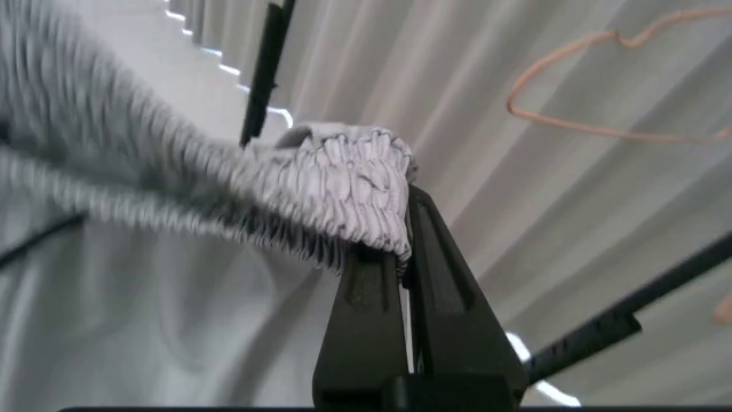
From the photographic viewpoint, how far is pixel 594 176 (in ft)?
3.181

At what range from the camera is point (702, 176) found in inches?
32.41

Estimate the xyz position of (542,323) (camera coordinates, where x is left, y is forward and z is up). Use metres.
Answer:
(-0.578, 1.188, -0.379)

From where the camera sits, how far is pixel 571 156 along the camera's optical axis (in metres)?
1.001

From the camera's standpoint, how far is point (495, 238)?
3.960 ft

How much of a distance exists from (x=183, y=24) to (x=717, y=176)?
228.2 cm

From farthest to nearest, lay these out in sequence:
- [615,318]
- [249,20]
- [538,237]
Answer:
[249,20] → [538,237] → [615,318]

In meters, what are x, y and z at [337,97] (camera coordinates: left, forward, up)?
(0.104, 1.450, 0.427)

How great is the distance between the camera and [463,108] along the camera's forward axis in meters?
1.159

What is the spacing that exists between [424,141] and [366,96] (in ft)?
1.041

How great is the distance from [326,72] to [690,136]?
1182 millimetres

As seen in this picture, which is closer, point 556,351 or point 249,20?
point 556,351

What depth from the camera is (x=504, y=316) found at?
1227mm

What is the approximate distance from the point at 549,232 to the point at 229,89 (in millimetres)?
1483

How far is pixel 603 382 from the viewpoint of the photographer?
112.1 cm

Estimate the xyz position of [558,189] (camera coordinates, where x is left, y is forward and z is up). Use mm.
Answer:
(-548, 1035, 48)

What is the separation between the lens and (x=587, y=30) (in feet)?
2.958

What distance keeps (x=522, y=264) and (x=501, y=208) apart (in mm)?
188

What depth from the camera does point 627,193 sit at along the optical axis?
0.935 metres

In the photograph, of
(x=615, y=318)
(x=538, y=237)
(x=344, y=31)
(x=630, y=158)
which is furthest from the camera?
(x=344, y=31)

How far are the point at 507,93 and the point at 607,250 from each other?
0.507m

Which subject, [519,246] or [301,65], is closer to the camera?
[519,246]

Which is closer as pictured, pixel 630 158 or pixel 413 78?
pixel 630 158
